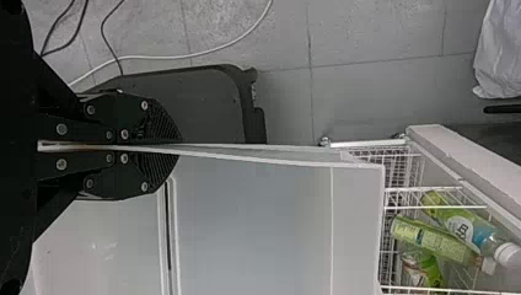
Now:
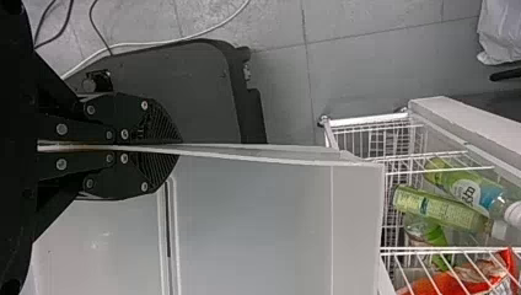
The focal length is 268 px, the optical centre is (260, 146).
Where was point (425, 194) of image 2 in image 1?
[421, 226]
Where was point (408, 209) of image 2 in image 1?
[405, 238]
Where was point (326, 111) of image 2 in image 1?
[326, 133]
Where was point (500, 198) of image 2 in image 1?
[491, 238]
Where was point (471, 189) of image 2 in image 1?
[464, 227]
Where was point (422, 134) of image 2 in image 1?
[418, 165]
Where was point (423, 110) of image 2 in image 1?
[420, 137]
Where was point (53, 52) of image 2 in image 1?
[61, 60]
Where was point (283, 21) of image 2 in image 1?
[290, 45]
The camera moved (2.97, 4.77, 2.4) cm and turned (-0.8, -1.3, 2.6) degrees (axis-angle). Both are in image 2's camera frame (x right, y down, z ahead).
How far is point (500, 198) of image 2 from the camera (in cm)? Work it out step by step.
Match in image 1: (491, 238)
Lens distortion: small
Corrected for the turn = (491, 238) rotated by (0.8, 1.3, -2.6) degrees = (505, 225)
Parallax in y = 225 − 198 = 27 px
Pixels from centre = 225 − 146 = 79 px
Depth = (focal length × move down − pixels from centre × move ahead) / parallax = (268 × 4.77 − 79 × 2.4) / 27 = (1278.36 − 189.6) / 27 = 1088.76 / 27 = 40.3 cm
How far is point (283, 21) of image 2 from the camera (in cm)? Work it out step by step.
Match in image 1: (290, 45)
Lens distortion: small
Corrected for the turn = (290, 45) rotated by (0.8, 1.3, -2.6) degrees = (292, 39)
Parallax in y = 39 − 21 = 18 px
Pixels from centre = 39 − 146 = -107 px
Depth = (focal length × move down − pixels from centre × move ahead) / parallax = (268 × 4.77 − (-107) × 2.4) / 18 = (1278.36 − (-256.8)) / 18 = 1535.16 / 18 = 85.3 cm
